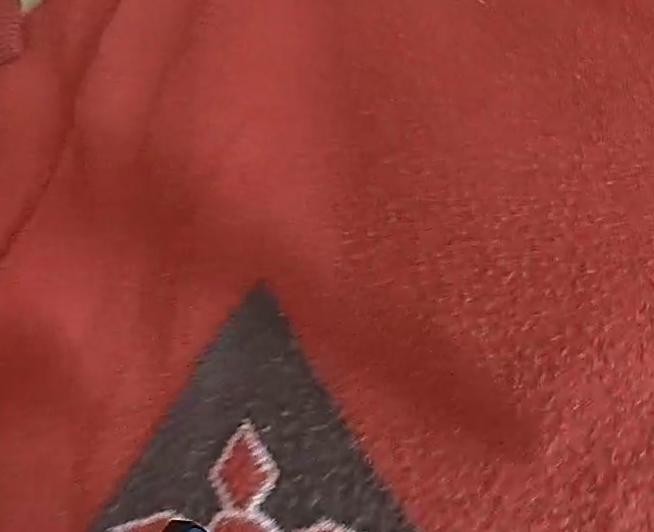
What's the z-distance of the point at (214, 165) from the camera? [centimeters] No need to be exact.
Somewhere near 18 cm.

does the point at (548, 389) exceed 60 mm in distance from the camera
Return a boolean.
true

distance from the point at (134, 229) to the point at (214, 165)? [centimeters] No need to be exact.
Estimated: 3 cm.

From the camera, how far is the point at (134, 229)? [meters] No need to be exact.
Around 0.18 m.

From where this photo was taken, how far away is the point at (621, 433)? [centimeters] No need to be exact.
The camera is 12 cm from the point at (621, 433).

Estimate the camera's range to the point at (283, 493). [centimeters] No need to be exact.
It's about 14 cm away.

